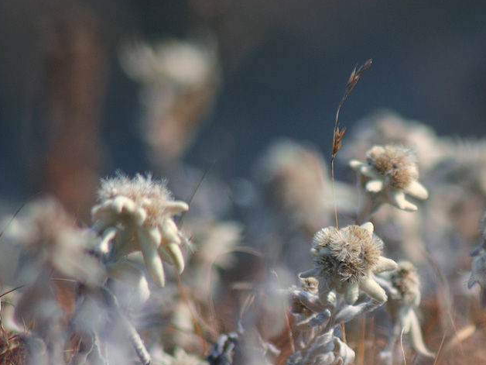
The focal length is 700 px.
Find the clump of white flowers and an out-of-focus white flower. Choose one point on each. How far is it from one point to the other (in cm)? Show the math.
Clump of white flowers: at (140, 223), depth: about 15.6 cm
Out-of-focus white flower: at (173, 91), depth: about 29.5 cm
Gap in the image plane: about 6.7 cm
Depth gap = 29.5 - 15.6 = 13.9 cm
Straight-line distance = sqrt(gap in the image plane^2 + depth gap^2) = sqrt(6.7^2 + 13.9^2) = 15.4 cm
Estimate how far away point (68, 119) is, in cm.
27.3
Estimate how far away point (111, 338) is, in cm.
16.1
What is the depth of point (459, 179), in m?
0.26
